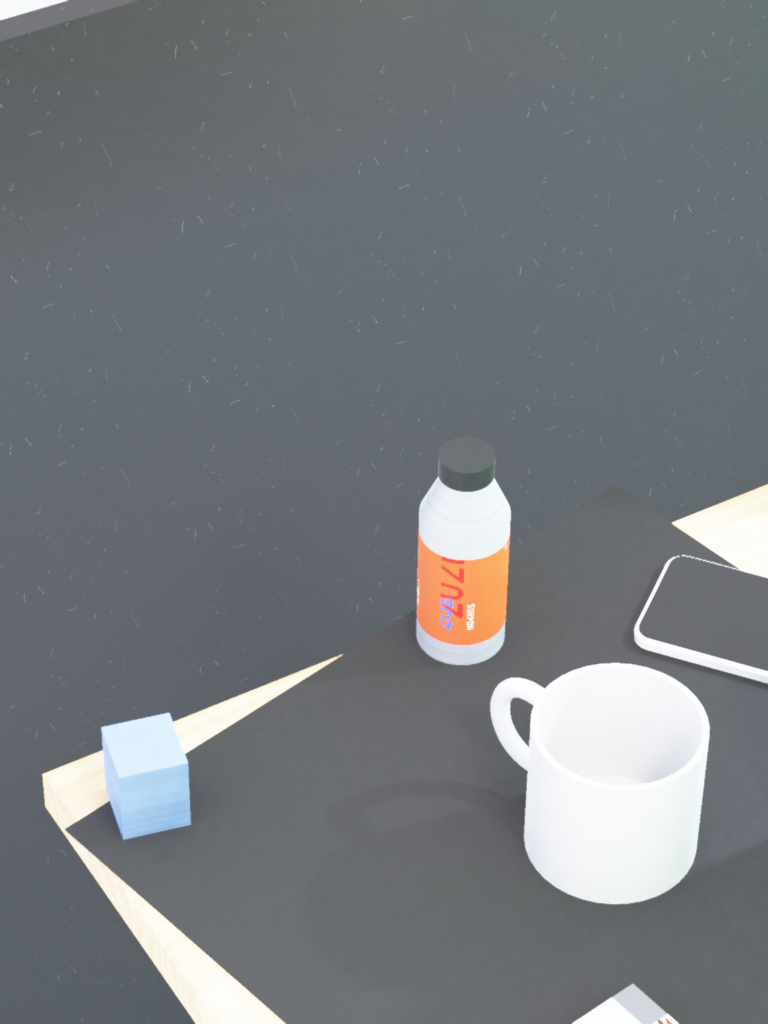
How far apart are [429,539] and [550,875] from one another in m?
0.195

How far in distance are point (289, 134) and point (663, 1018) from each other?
63.7 cm

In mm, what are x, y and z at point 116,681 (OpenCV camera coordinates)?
(-179, 114, 2063)

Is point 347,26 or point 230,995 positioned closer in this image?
point 230,995

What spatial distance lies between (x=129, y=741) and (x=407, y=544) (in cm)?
59.2

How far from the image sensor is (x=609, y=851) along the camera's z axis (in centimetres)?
152.8

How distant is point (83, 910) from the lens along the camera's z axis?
86.07 inches

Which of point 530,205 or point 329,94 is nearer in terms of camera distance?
point 329,94

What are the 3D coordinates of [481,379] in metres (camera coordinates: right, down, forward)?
(0.066, -0.089, 2.078)

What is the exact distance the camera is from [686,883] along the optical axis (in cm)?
156.4

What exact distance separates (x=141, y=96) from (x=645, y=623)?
1.389 ft

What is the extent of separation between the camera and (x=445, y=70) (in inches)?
74.59

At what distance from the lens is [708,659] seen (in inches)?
66.06

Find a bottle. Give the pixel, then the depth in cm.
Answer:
[463, 556], 163.0 cm

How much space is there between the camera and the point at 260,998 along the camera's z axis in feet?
4.935

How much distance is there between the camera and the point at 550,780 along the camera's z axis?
4.983 ft

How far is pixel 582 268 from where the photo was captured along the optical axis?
6.777 feet

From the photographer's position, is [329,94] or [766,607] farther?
[329,94]
